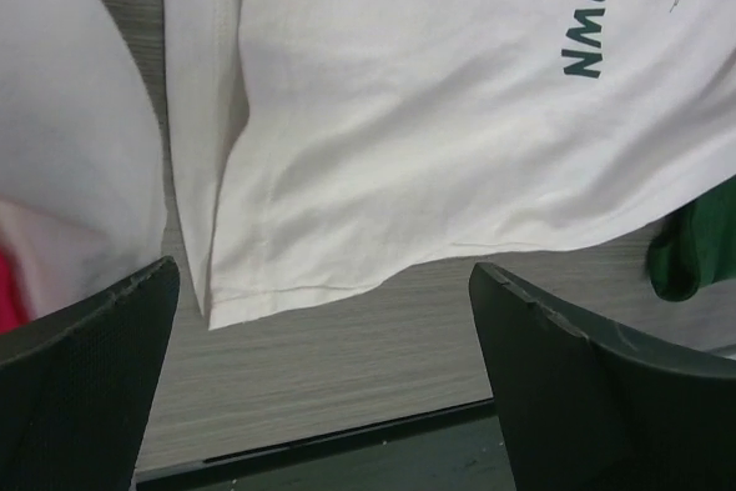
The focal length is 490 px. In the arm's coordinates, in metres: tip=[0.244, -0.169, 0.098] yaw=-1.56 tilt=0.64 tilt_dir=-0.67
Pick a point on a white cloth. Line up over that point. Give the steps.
White cloth: at (51, 160)
Where the gripper would land: (245, 182)
Gap right in the picture ≈ -0.071 m
Gap up in the picture ≈ 0.031 m
Picture right, in the arm's axes = (cos(yaw), sin(yaw)) = (cos(-1.56), sin(-1.56)) = (0.011, -1.000)
Picture up, in the arm's axes = (-sin(yaw), cos(yaw)) = (1.000, 0.011)
Move = gap right × picture right + gap up × picture up = -0.071 × (0.011, -1.000) + 0.031 × (1.000, 0.011) = (0.030, 0.071) m
Goal = tip + move = (0.244, -0.169) + (0.030, 0.071) = (0.274, -0.098) m
Length of the move = √(0.030² + 0.071²) = 0.077 m
Lined up before the move (within 0.02 m)? 0.077 ≥ 0.02, so no
